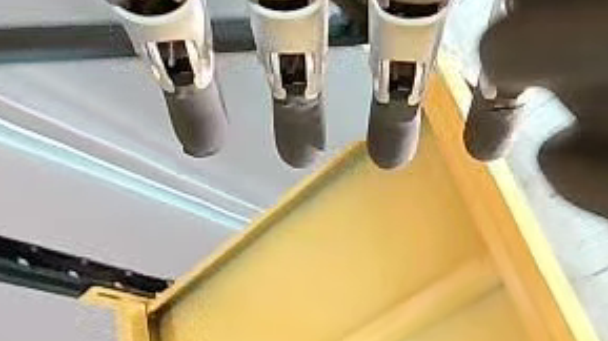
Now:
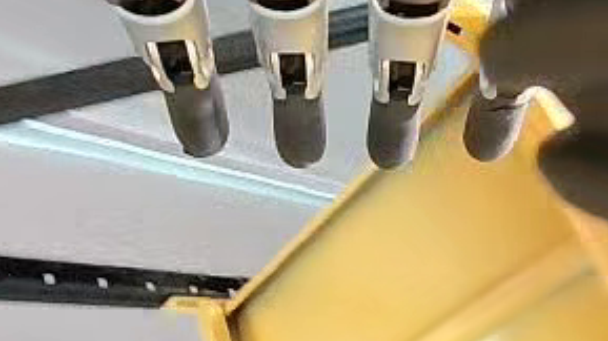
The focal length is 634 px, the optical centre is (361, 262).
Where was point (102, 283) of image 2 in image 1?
[21, 261]
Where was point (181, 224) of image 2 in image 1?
[121, 236]
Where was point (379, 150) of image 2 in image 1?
on the gripper
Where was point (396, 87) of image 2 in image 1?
on the gripper
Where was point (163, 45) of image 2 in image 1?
on the gripper
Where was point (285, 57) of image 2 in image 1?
on the gripper
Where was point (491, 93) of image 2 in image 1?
on the gripper
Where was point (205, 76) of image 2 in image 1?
on the gripper
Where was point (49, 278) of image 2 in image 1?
out of view
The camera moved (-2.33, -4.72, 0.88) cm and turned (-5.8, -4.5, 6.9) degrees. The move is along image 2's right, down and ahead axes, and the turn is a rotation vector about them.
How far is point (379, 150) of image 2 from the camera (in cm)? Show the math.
In image 1: it moves with the camera, so can't triangulate
Depth by eye ≈ 19.1 cm
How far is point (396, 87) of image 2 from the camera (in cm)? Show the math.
In image 1: it moves with the camera, so can't triangulate
Depth by eye ≈ 16.5 cm
